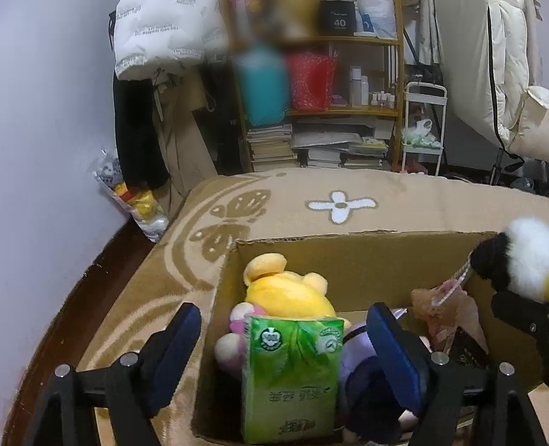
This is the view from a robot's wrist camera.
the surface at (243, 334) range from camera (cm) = 14.1
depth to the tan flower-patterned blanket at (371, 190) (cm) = 44.1
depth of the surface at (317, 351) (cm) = 12.0
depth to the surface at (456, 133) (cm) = 110.7
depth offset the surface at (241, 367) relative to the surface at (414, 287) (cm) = -9.1
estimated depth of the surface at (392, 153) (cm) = 106.5
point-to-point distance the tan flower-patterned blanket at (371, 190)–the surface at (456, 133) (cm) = 115.7
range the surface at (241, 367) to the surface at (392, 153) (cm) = 116.4
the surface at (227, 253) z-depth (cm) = 18.5
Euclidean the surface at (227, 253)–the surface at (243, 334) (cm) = 6.4
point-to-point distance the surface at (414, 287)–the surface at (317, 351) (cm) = 15.2
